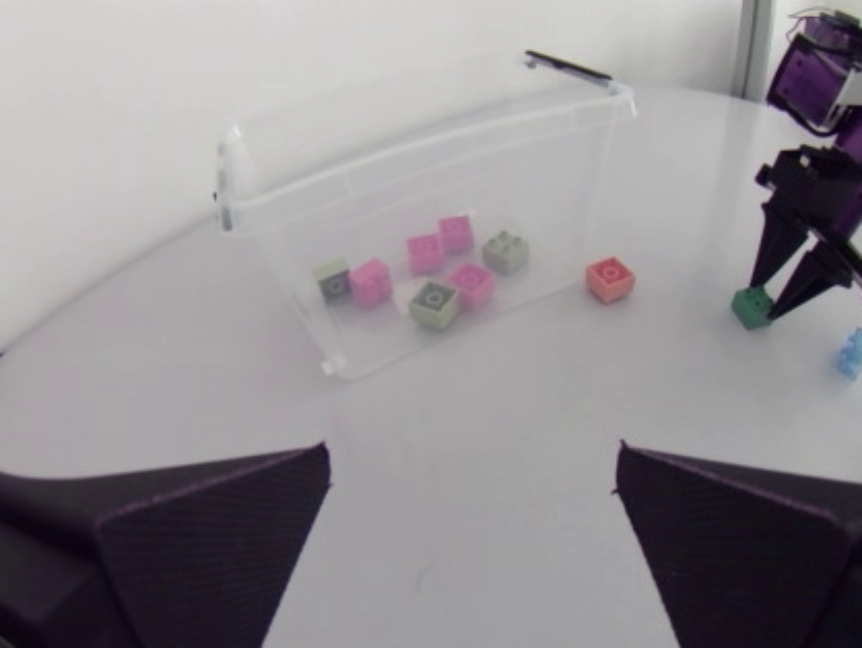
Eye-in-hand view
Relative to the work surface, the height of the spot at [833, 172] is 15.4 centimeters.
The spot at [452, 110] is 12.8 centimeters above the work surface.
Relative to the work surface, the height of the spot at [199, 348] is 0.0 centimeters.
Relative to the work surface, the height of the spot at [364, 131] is 13.2 centimeters.
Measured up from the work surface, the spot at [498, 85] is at 14.4 centimeters.
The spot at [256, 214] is 17.3 centimeters above the work surface.
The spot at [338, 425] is 0.0 centimeters above the work surface.
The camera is 27.9 centimeters above the work surface.
